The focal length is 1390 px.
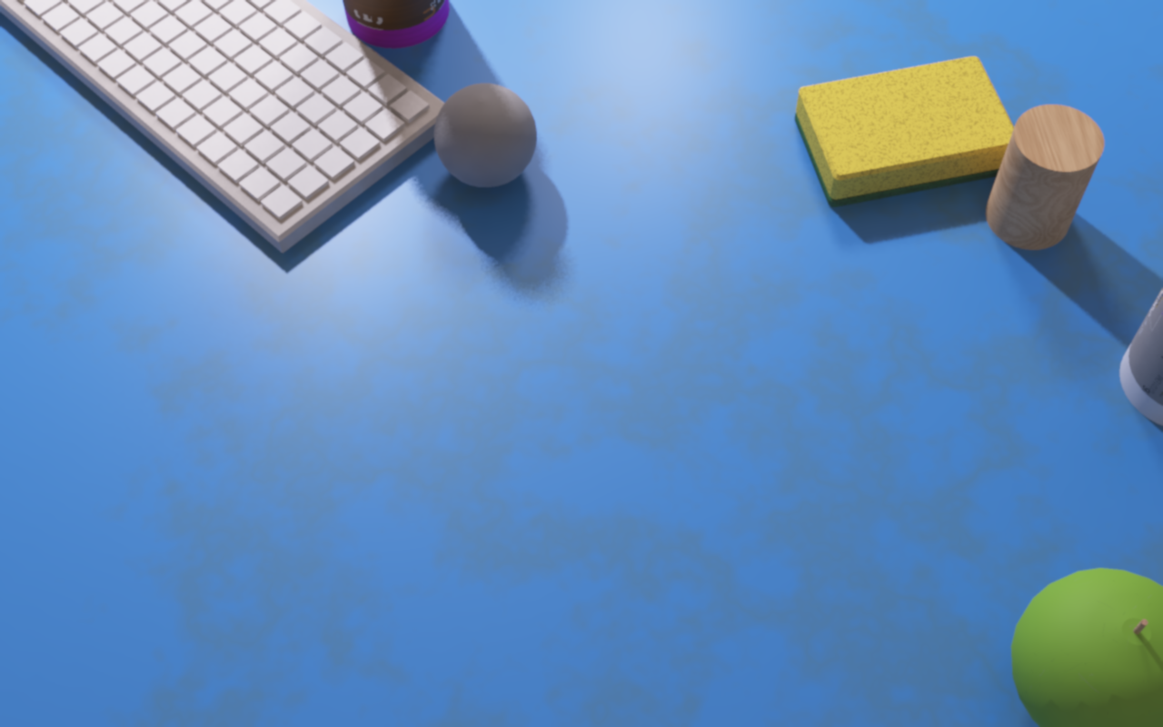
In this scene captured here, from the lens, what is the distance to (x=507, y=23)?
853mm

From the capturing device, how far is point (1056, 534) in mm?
663

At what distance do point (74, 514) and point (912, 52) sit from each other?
53.8 centimetres

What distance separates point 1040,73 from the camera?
2.693 ft

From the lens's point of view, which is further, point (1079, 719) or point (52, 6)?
point (52, 6)

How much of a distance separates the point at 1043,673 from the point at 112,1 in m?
0.654

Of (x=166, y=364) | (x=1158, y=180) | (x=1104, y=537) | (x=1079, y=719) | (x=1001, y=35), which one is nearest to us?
(x=1079, y=719)

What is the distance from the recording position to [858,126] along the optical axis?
30.21 inches

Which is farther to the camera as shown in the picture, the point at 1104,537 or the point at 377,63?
the point at 377,63

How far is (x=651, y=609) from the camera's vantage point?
0.648m

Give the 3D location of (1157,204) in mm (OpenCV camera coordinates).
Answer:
(317, -87, 767)

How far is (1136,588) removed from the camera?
575mm

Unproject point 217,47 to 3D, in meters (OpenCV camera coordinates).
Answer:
(-0.216, -0.187, 0.826)

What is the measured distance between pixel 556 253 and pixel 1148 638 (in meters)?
0.356

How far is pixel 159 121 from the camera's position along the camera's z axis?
31.42 inches

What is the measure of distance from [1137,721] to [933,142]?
0.335m

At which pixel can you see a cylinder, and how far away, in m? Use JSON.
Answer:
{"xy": [1043, 176], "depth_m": 0.704}

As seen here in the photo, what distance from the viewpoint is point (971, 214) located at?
0.766 meters
